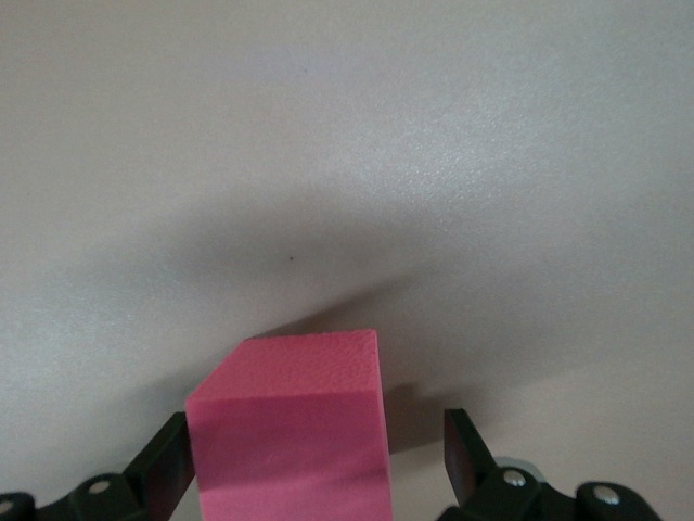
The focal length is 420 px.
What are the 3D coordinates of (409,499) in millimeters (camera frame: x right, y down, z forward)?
(27, 107, 188)

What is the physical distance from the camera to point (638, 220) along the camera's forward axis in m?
0.169

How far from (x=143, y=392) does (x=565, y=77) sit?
22.3cm

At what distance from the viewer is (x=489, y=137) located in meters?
0.169

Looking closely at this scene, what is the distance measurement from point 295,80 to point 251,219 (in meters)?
0.060

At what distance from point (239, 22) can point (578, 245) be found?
166 mm

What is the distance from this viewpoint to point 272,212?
0.579 ft

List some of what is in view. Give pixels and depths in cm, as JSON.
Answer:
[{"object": "pink block", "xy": [290, 429], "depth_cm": 12.5}]

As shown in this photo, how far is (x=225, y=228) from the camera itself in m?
0.178

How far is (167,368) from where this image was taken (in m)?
0.187

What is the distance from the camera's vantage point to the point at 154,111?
174mm

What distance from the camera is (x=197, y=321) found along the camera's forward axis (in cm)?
18.4

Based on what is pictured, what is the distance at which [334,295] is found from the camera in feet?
0.588

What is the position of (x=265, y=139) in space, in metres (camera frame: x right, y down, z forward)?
(-0.035, -0.051, 0.173)

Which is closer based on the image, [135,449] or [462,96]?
[462,96]

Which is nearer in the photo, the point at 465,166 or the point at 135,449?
the point at 465,166

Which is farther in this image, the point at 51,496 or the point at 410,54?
the point at 51,496

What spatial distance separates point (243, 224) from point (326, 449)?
97 millimetres
